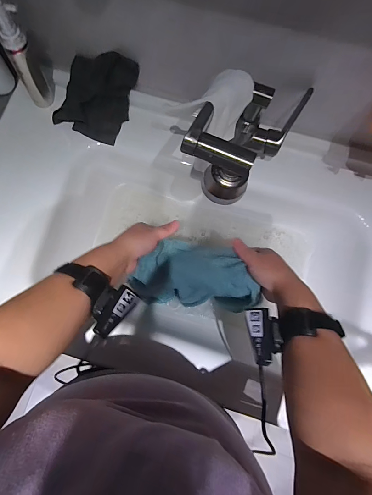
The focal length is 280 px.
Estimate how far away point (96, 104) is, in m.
0.496
